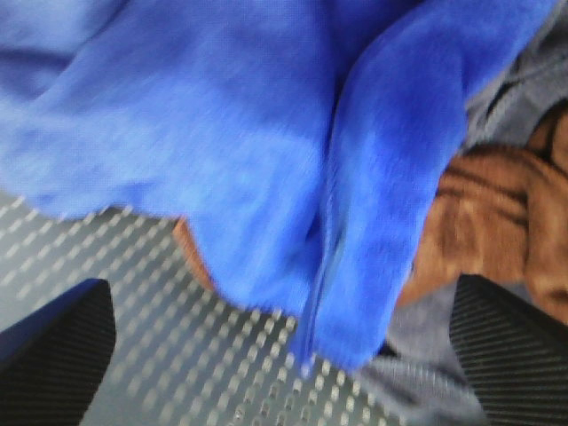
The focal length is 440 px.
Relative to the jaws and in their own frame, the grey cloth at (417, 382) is 7.1 cm right, 9.9 cm down and 7.5 cm forward.
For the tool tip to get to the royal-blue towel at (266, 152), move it 0.5 cm left, 2.5 cm up and 7.2 cm forward.
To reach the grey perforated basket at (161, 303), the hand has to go left.
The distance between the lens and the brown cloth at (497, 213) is 19.3 cm.
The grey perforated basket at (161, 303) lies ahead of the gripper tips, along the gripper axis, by 11.0 cm.
